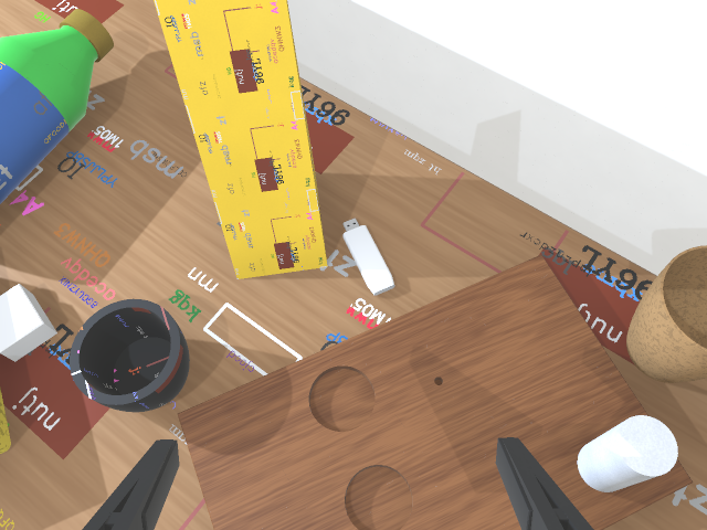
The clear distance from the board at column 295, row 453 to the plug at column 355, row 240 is 0.020 m.
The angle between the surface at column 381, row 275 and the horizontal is 1°.
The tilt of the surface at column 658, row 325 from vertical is 2°.
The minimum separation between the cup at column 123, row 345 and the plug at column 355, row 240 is 0.099 m.
